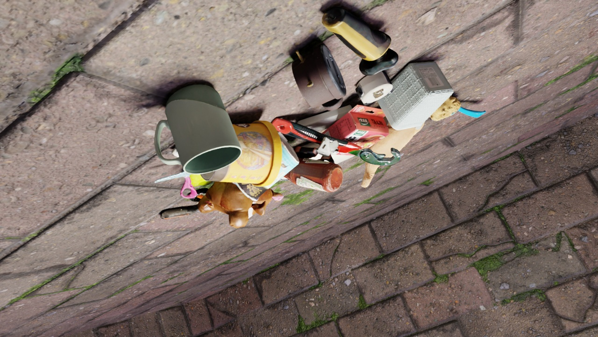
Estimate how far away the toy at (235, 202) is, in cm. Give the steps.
Edges: (208, 189), (279, 200)
Actual size parallel to the image plane ≈ 16.4 cm
Size in pixels = √((279 - 208)² + (200 - 189)²) = 72 px
Focal length ≈ 430 px
Distance from the camera = focal length × actual size / size in pixels = 430 × 16.4 / 72 = 97.9 cm
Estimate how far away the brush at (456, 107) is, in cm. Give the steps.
Edges: (430, 116), (485, 112)
Actual size parallel to the image plane ≈ 14.8 cm
Size in pixels = √((485 - 430)² + (116 - 112)²) = 55 px
Distance from the camera = focal length × actual size / size in pixels = 430 × 14.8 / 55 = 115.7 cm
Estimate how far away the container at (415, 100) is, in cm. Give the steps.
Edges: (440, 68), (388, 121)
Actual size parallel to the image plane ≈ 14.6 cm
Size in pixels = √((440 - 388)² + (121 - 68)²) = 74 px
Distance from the camera = focal length × actual size / size in pixels = 430 × 14.6 / 74 = 84.8 cm
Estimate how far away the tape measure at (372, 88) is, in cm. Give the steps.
Edges: (358, 95), (388, 78)
Actual size parallel to the image plane ≈ 6.6 cm
Size in pixels = √((388 - 358)² + (95 - 78)²) = 34 px
Distance from the camera = focal length × actual size / size in pixels = 430 × 6.6 / 34 = 83.5 cm
